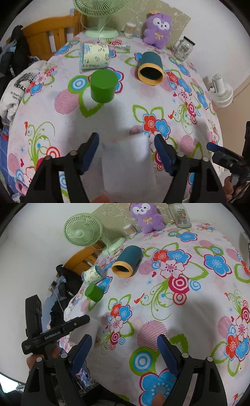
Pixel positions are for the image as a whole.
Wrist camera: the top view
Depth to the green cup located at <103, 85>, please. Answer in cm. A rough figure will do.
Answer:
15 centimeters
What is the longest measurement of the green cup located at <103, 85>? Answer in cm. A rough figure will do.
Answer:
7 centimeters
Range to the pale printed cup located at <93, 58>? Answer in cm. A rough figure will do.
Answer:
18 centimeters
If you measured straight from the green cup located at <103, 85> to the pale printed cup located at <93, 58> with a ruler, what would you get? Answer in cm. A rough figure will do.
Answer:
9 centimeters
